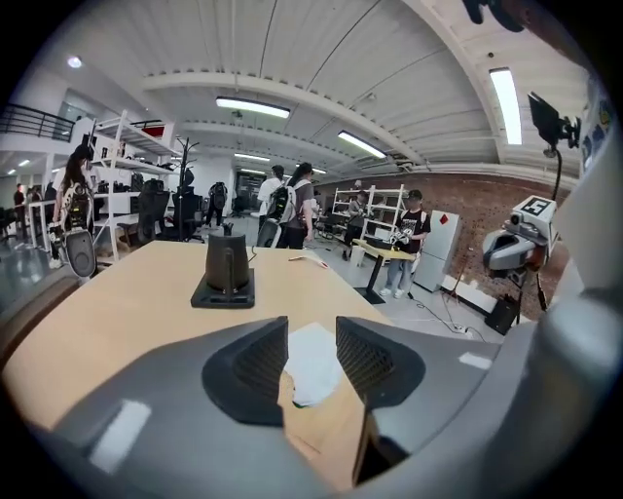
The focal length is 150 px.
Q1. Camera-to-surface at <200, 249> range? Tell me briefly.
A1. Somewhere near 0.65 metres.

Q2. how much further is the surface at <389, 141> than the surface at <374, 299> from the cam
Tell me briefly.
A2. by 0.49 metres

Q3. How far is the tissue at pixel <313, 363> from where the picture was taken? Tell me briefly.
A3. Approximately 0.17 metres.

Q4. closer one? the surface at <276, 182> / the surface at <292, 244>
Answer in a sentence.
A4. The surface at <292, 244> is closer.

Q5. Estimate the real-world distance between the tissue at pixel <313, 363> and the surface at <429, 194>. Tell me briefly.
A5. Around 4.12 metres, point to point.

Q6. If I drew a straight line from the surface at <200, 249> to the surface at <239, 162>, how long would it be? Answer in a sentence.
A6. That's roughly 5.41 metres.

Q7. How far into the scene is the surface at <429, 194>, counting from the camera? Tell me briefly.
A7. Roughly 2.81 metres.

